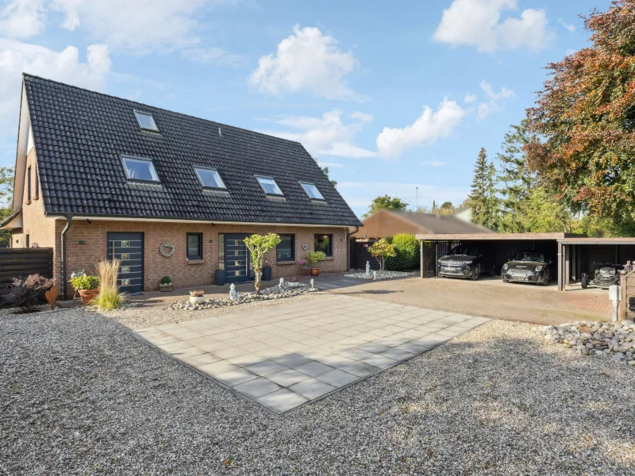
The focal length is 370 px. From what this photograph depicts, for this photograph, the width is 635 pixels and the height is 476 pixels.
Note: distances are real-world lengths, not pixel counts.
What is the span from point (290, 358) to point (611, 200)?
569 inches

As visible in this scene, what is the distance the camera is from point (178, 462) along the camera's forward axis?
3.00 m

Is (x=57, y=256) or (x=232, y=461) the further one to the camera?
(x=57, y=256)

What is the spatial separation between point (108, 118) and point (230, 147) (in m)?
5.07

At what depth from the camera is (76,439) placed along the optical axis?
338 centimetres

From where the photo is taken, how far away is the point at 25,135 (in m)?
13.7

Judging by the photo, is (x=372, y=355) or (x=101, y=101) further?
(x=101, y=101)

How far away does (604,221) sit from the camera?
61.8 feet

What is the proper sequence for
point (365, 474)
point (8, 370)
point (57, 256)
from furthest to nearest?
point (57, 256) > point (8, 370) > point (365, 474)

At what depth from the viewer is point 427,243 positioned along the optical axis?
1739cm

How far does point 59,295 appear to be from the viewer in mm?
10531

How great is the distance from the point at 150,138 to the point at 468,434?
14698 mm

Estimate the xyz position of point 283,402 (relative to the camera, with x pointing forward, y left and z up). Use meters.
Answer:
(4.16, 0.38, -1.87)

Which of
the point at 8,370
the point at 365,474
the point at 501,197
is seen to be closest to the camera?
the point at 365,474

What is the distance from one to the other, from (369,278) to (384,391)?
12.1m

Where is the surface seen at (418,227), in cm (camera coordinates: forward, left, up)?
(788, -218, 23)

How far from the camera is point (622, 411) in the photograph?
154 inches

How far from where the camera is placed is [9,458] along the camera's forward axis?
3086 millimetres

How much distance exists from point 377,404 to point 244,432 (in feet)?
4.83

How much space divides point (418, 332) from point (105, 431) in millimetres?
5564

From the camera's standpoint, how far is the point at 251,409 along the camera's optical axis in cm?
399

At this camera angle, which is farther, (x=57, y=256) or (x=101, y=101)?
(x=101, y=101)

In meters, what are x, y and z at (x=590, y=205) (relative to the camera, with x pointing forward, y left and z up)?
(14.48, -10.80, 1.30)
